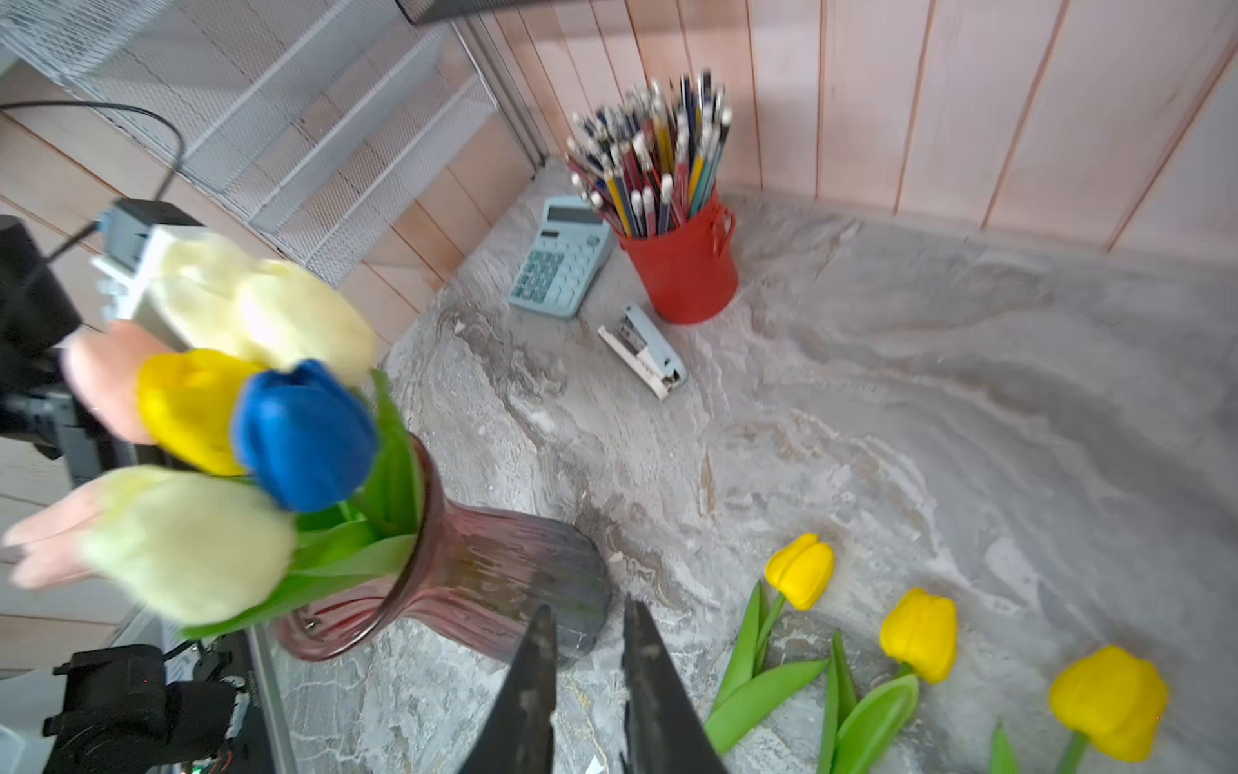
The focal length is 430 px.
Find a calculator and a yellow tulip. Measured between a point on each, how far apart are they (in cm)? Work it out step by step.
Calculator: pixel (574, 243), depth ≈ 55.6 cm
Yellow tulip: pixel (797, 571), depth ≈ 27.8 cm
Difference in the image plane ≈ 32.1 cm
Depth difference = 55.6 − 27.8 = 27.8 cm
Distance = √(difference in the image plane² + depth difference²) = √(32.1² + 27.8²) = 42.5 cm
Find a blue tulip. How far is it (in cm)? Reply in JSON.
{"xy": [303, 428], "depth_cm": 11.2}
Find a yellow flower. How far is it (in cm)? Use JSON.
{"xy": [922, 624], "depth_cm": 24.2}
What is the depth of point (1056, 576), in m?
0.248
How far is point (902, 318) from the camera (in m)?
0.352
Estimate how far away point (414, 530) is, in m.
0.186
